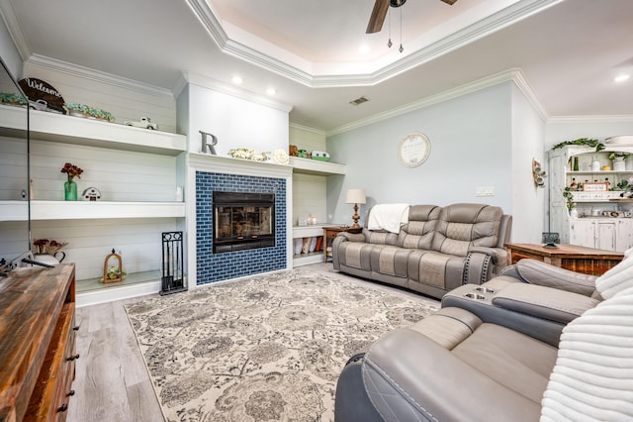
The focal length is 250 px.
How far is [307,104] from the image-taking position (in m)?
4.29

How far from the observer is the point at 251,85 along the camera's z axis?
3639 millimetres

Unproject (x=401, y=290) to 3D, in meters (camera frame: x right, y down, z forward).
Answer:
(1.07, 1.00, 3.21)

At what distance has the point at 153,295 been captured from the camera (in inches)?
119

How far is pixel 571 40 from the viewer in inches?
103

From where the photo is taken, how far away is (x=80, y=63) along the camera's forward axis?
306 centimetres

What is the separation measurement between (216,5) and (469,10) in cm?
258

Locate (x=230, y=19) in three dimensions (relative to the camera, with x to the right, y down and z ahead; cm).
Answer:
(-93, -209, 278)

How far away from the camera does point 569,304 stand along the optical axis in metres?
1.02

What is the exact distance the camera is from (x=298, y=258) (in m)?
4.64

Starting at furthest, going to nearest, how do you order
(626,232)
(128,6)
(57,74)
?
(626,232) > (57,74) > (128,6)

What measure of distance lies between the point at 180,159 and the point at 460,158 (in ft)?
13.1

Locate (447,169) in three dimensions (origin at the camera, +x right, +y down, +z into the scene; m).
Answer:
(1.95, -0.61, 3.78)

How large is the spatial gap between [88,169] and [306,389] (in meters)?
3.63

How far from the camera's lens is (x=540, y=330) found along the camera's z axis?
41.7 inches

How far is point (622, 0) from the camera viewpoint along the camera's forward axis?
2117 millimetres

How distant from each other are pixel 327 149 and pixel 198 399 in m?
5.12

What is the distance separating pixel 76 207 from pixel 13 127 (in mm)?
1497

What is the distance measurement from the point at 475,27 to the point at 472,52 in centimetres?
32

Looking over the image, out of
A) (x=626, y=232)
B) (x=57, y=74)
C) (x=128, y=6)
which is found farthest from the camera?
(x=626, y=232)

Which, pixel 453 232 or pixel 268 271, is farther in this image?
pixel 268 271

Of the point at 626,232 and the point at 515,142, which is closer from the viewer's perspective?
the point at 515,142

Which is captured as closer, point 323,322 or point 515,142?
point 323,322
